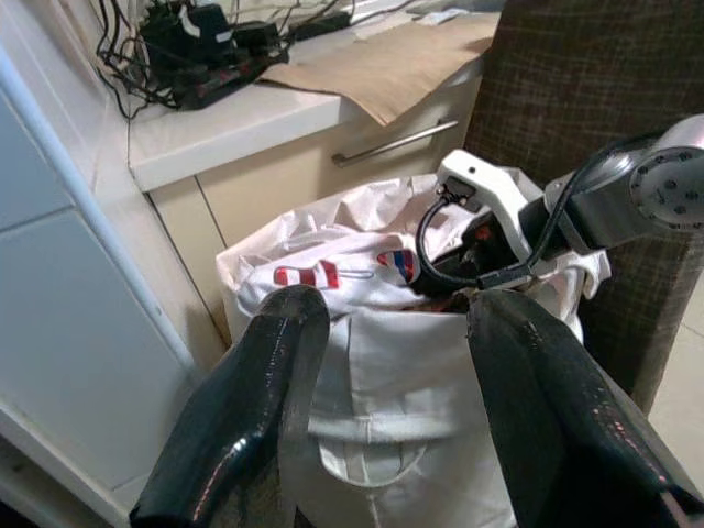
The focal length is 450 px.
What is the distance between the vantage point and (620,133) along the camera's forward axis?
480mm

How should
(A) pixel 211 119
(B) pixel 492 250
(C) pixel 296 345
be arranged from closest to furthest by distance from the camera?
(C) pixel 296 345 < (B) pixel 492 250 < (A) pixel 211 119

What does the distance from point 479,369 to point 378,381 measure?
27.3 cm

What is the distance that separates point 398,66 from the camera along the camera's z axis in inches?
27.48

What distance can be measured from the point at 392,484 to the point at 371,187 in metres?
0.395

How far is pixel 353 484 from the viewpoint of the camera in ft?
1.233

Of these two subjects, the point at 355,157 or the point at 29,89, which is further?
the point at 355,157

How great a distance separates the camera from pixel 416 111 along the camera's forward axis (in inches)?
28.15

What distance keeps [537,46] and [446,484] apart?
0.513 meters

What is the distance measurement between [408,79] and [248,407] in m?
0.671

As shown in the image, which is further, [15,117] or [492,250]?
[492,250]

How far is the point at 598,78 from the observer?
490mm

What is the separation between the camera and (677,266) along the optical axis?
462mm

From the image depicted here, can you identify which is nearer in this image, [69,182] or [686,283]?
[69,182]

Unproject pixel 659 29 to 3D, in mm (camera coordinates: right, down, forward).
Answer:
(289, -223, 425)

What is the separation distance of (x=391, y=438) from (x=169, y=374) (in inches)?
8.29

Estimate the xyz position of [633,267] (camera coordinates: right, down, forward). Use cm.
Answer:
(31.3, 0.5, 50.3)

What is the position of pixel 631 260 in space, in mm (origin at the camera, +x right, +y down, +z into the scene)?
(311, -3, 502)

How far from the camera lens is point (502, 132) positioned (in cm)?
64.6

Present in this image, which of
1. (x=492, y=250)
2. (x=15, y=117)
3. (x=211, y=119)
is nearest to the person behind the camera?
(x=15, y=117)

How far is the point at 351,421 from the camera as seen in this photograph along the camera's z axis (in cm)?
37.5

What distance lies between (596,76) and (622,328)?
0.965 ft

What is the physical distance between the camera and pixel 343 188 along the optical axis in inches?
28.49
